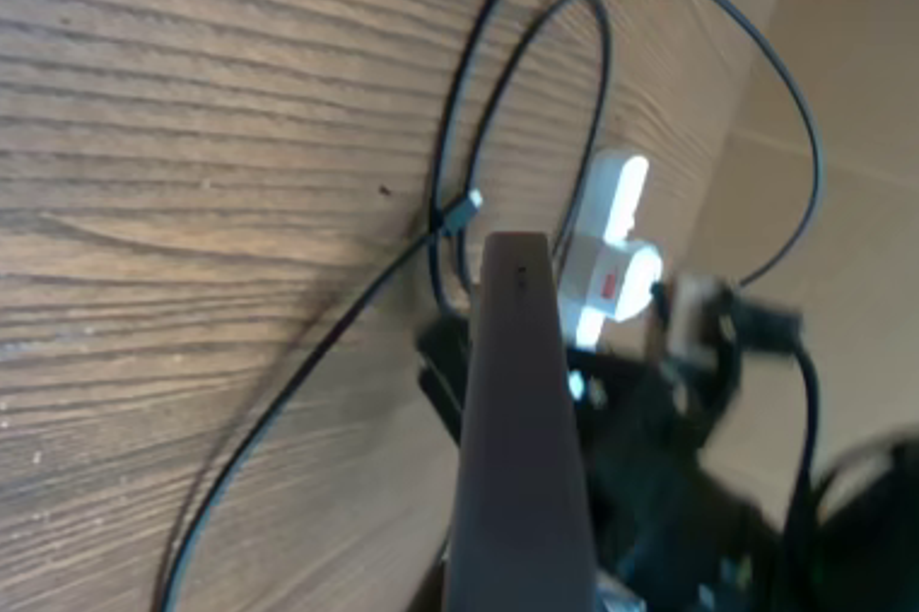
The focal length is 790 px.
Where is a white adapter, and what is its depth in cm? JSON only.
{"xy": [611, 266], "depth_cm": 52.7}
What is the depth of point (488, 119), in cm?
36.7
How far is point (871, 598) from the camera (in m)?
0.255
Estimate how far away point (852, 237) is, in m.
0.885
